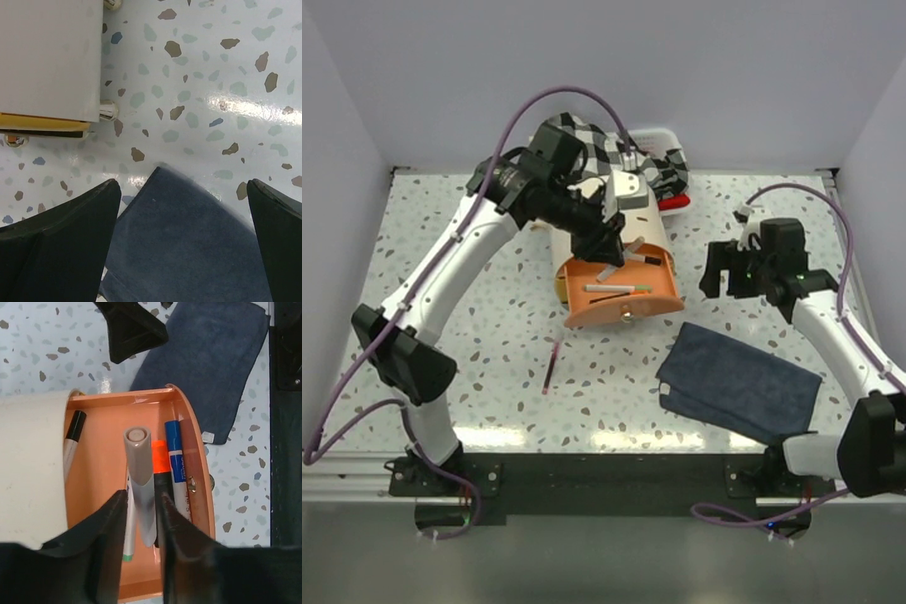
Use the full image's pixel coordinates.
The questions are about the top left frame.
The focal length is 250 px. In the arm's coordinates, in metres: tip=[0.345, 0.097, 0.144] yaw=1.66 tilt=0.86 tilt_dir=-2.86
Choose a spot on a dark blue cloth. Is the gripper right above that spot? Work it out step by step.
Dark blue cloth: pixel (180, 251)
Where the gripper would land: (210, 166)
Offset right in the image ≈ -0.034 m
Offset up in the image ≈ -0.098 m
Image right, in the arm's axes = (cos(yaw), sin(yaw)) = (cos(1.66), sin(1.66)) = (-0.089, 0.996)
Image up, in the arm's axes = (-sin(yaw), cos(yaw)) = (-0.996, -0.089)
Move = offset right × image right + offset up × image up = -0.034 × (-0.089, 0.996) + (-0.098) × (-0.996, -0.089) = (0.101, -0.025) m
Goal = tip + move = (0.345, 0.097) + (0.101, -0.025) = (0.446, 0.072) m
Length of the move = √(0.101² + (-0.025)²) = 0.104 m
Lined up (within 0.02 m)? 0.104 ≥ 0.02, so no
